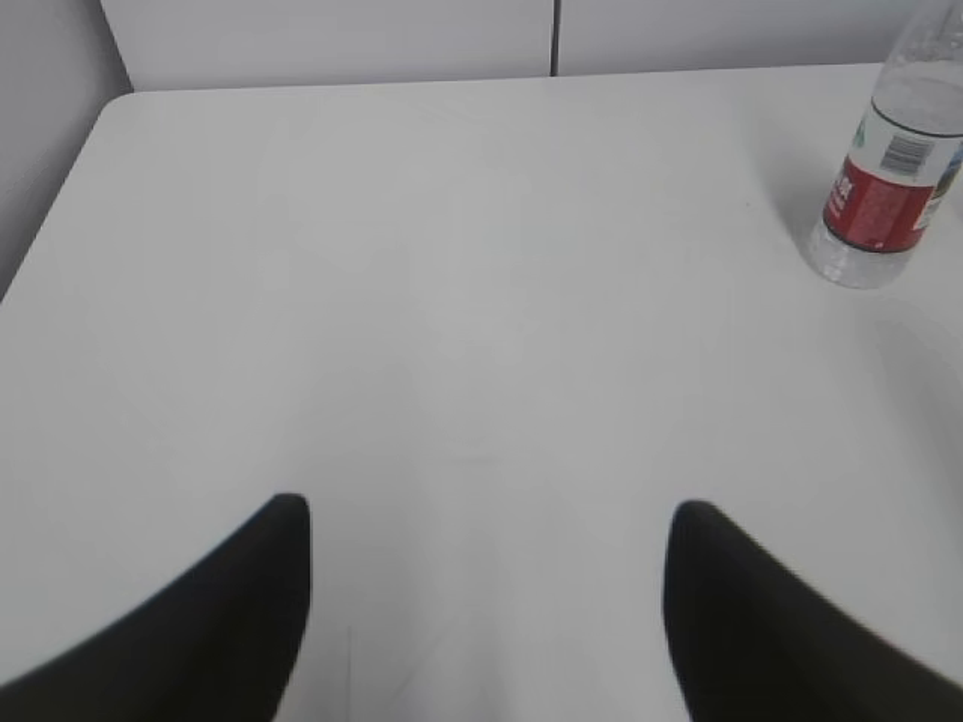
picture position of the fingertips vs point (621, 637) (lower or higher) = higher
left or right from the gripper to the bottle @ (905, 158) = right
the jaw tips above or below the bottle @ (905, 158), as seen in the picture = below
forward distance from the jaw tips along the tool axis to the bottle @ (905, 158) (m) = 0.33
